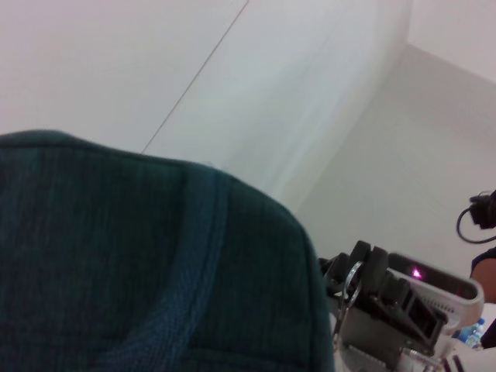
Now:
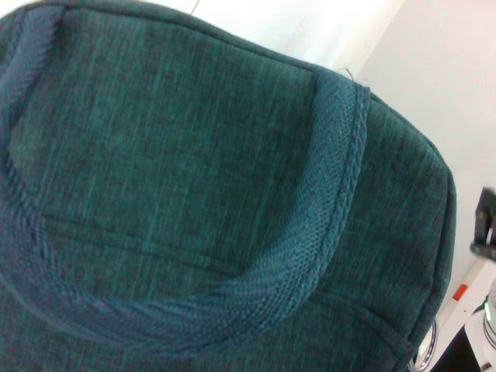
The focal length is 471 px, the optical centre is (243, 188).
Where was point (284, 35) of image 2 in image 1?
[240, 153]
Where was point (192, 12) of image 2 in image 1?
[155, 134]
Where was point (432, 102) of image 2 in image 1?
[379, 215]
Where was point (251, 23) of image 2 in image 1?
[209, 143]
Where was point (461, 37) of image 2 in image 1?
[402, 158]
